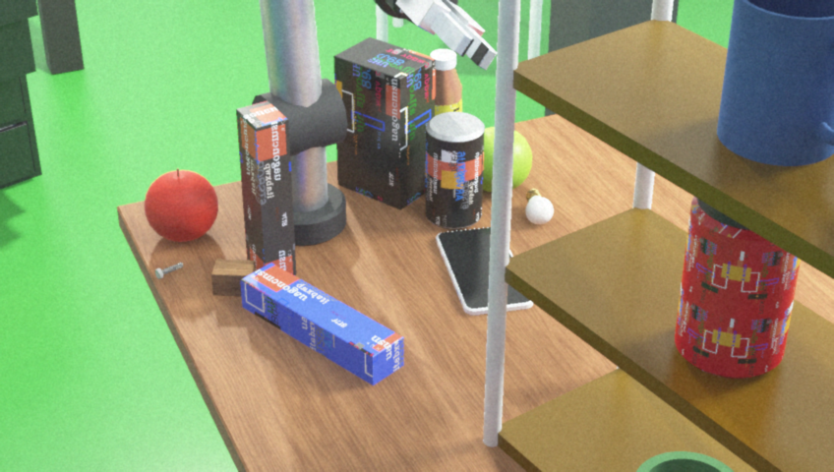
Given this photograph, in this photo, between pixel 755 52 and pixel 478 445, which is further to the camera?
pixel 478 445

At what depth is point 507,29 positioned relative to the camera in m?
1.097

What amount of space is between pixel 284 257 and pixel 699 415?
0.607m

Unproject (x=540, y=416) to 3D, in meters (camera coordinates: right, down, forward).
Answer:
(0.116, 0.169, 1.337)

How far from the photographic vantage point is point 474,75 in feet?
12.146

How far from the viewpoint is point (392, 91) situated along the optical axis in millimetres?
1598

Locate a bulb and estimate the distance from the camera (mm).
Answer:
(538,207), 1630 mm

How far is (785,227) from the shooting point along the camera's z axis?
924 mm

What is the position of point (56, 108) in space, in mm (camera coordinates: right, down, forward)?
(-895, -316, 3540)

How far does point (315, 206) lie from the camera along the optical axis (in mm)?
1607

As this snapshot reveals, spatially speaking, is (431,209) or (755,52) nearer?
(755,52)

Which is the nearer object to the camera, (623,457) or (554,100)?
(554,100)

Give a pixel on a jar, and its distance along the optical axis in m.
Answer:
[733, 297], 1.043 m

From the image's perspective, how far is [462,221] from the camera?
1632 mm

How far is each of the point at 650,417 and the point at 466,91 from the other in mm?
2349

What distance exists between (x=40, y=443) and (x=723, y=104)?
1.774 m

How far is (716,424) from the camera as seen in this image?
1.046 meters

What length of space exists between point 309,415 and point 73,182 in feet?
6.614

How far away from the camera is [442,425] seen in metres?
1.350
